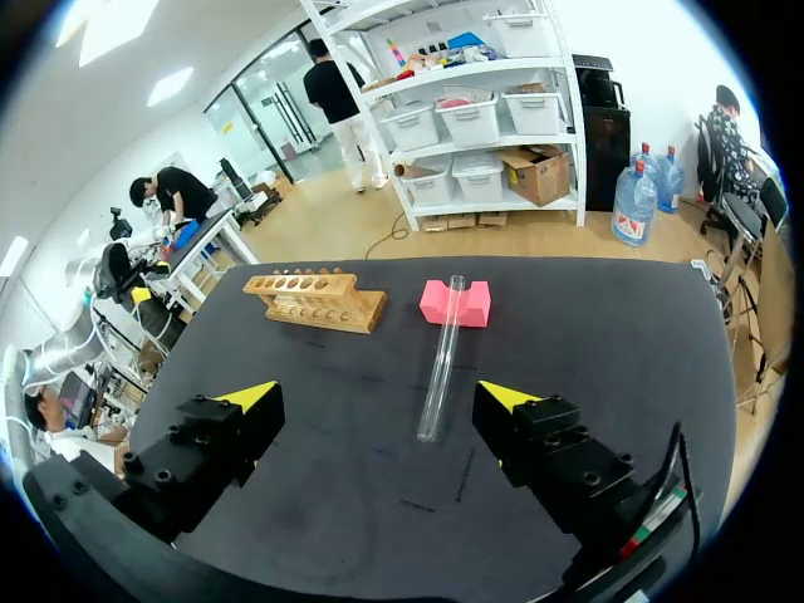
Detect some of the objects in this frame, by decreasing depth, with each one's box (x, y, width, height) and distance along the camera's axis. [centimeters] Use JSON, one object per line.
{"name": "brown cardboard box", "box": [422, 216, 26, 16], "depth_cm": 177.5}
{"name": "brown cardboard box", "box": [447, 214, 29, 16], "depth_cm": 167.9}
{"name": "white plastic bin", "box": [401, 156, 55, 50], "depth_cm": 155.8}
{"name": "brown cardboard box", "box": [479, 211, 29, 15], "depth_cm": 153.0}
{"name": "white metal shelf", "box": [412, 186, 166, 31], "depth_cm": 139.2}
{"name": "white plastic bin", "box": [452, 152, 52, 52], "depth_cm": 133.9}
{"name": "white plastic bin", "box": [381, 102, 59, 49], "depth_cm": 122.9}
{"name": "brown cardboard box", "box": [496, 146, 73, 60], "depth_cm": 112.9}
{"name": "white metal shelf", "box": [391, 119, 186, 44], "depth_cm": 106.4}
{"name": "white plastic bin", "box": [435, 94, 65, 53], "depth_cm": 102.6}
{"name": "white plastic bin", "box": [503, 92, 64, 42], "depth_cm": 91.0}
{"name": "wooden test tube rack", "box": [242, 269, 145, 65], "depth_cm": 38.9}
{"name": "pink foam block", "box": [420, 280, 71, 48], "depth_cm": 28.6}

